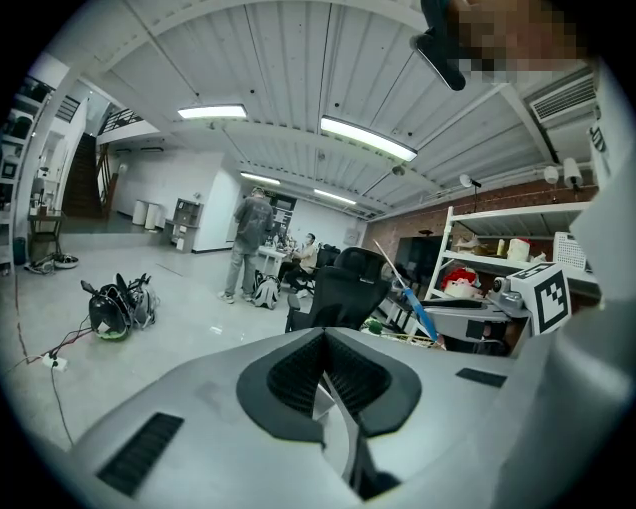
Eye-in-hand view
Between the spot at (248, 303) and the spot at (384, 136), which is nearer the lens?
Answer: The spot at (384, 136).
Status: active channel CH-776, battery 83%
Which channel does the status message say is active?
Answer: CH-776
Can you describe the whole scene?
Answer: A wide, distorted view looks past a gray and black gripper into a large white room with a ribbed ceiling and long lights. A person stands near a table where someone else is seated, with backpack-like gear and cables on the floor to the left. On the right are a white shelving unit, a brick wall and a block with a black-and-white square marker.
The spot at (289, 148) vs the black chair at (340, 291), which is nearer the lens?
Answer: The black chair at (340, 291).
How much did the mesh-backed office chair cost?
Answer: The photo can't show what the chair cost.
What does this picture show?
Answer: It shows a fisheye view from a gripper in a bright indoor workspace with people, an office chair, shelving and equipment on the floor.
